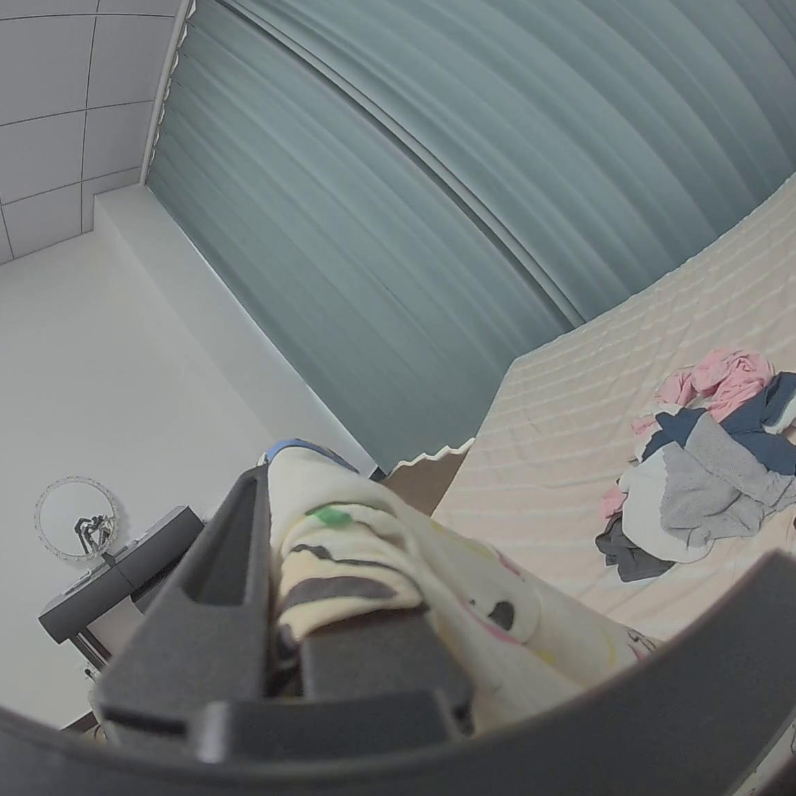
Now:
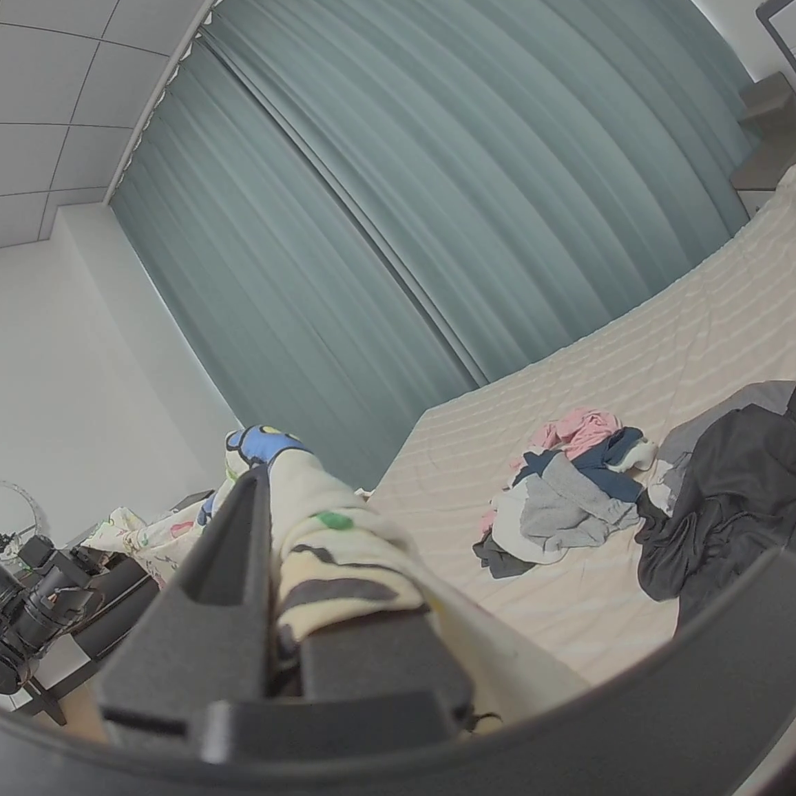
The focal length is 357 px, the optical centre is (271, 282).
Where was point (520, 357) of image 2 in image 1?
[621, 290]
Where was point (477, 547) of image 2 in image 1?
[601, 540]
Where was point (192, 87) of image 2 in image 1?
[204, 43]
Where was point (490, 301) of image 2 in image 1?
[577, 226]
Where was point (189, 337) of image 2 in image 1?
[248, 306]
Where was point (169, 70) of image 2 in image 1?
[178, 31]
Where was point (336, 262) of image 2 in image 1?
[394, 203]
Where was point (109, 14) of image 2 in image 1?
out of view
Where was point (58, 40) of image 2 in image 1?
[53, 24]
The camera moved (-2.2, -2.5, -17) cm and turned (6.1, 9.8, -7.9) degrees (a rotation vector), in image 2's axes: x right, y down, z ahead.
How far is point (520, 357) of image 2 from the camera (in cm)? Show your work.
In image 1: (621, 290)
Lens distortion: too large to triangulate
Depth by eye ≈ 132.9 cm
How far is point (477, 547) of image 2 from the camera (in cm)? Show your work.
In image 1: (601, 540)
Lens distortion: too large to triangulate
Depth by eye ≈ 54.8 cm
